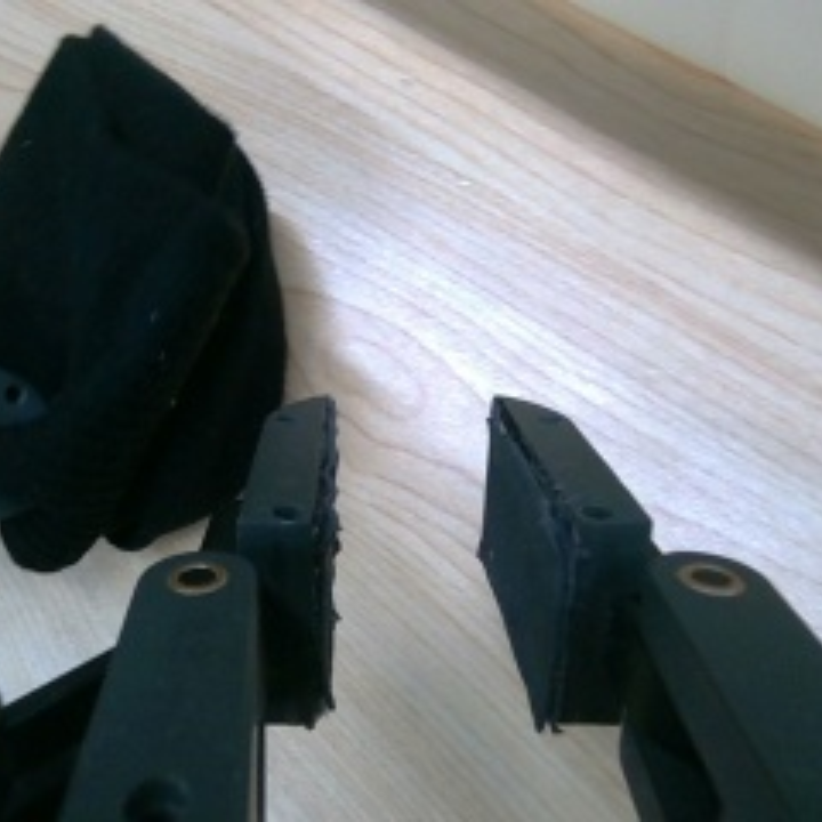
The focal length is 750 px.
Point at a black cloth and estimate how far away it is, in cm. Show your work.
Pixel: (104, 282)
Edges: (0, 533), (225, 129)
Size in pixels = sqrt((225 - 0)**2 + (533 - 129)**2) = 462 px
True size ~ 8.3 cm
Distance = focal length * true size / size in pixels = 750 * 8.3 / 462 = 13.5 cm
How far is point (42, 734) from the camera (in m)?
0.061
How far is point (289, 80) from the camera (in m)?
0.183
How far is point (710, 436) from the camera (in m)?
0.130
